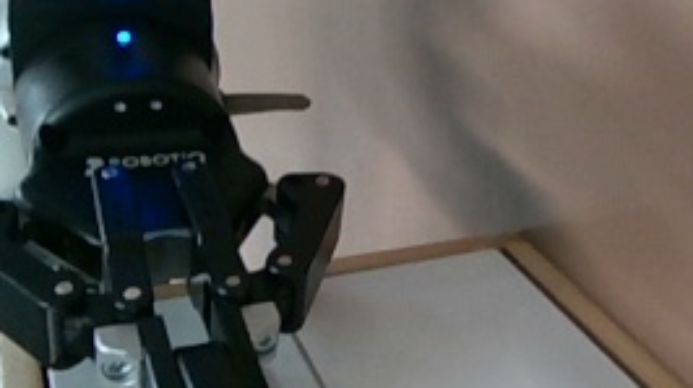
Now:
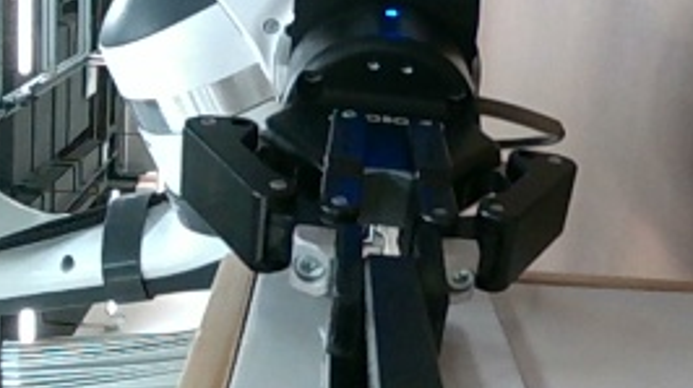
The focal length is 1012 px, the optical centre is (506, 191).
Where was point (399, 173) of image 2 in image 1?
[177, 232]
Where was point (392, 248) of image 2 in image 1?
[197, 334]
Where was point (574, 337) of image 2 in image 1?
[366, 342]
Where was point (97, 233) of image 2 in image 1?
out of view
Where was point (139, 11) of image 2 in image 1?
out of view
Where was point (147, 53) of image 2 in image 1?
out of view
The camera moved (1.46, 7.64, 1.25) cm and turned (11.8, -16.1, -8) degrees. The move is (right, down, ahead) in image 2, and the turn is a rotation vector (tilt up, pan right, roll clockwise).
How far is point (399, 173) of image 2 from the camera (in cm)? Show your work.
Same point in image 1: (177, 232)
Lens distortion: small
Corrected for the turn = (177, 232) rotated by (-11.8, 16.1, 8) degrees = (451, 413)
Parallax in y = 413 − 173 = 240 px
Pixels from centre = 413 − 191 = 222 px
Depth = (focal length × move down − pixels from centre × move ahead) ÷ parallax = (1012 × 7.64 − 222 × 1.25) ÷ 240 = (7731.68 − 277.5) ÷ 240 = 7454.18 ÷ 240 = 31.1 cm
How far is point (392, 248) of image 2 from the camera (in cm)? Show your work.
Same point in image 1: (197, 334)
Lens distortion: small
Corrected for the turn = (197, 334) rotated by (-11.8, 16.1, 8) degrees = (452, 519)
Parallax in y = 519 − 248 = 271 px
Pixels from centre = 519 − 191 = 328 px
Depth = (focal length × move down − pixels from centre × move ahead) ÷ parallax = (1012 × 7.64 − 328 × 1.25) ÷ 271 = (7731.68 − 410) ÷ 271 = 7321.68 ÷ 271 = 27.0 cm
